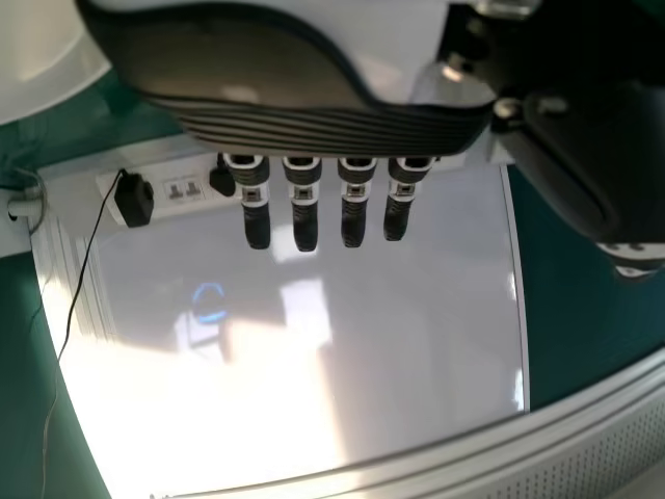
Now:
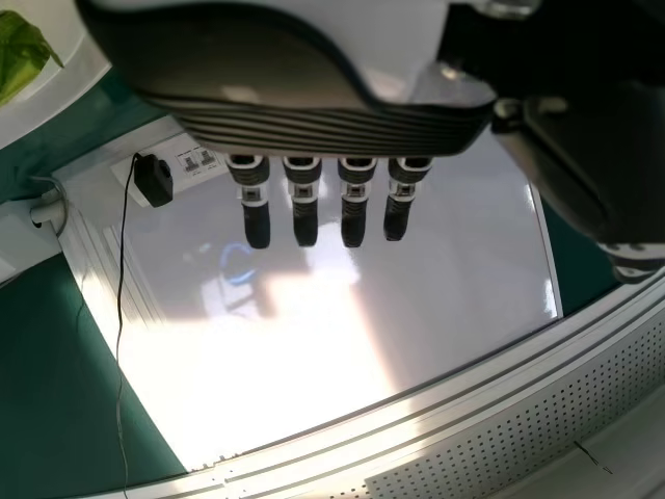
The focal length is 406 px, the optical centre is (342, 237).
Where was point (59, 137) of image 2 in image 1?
[51, 134]
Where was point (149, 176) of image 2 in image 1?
[129, 194]
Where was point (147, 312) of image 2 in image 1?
[101, 328]
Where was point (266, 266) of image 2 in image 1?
[235, 311]
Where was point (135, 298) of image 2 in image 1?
[92, 312]
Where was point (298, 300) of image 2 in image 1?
[259, 352]
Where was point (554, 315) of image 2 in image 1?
[520, 408]
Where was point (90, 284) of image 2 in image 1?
[52, 288]
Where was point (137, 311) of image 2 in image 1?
[92, 326]
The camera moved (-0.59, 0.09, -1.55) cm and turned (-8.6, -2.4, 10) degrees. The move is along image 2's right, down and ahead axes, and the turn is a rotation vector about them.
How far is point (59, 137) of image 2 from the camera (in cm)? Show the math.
In image 1: (51, 134)
Lens distortion: too large to triangulate
Depth ≈ 35.7 cm
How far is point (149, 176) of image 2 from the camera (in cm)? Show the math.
In image 1: (129, 194)
Lens distortion: too large to triangulate
Depth ≈ 41.2 cm
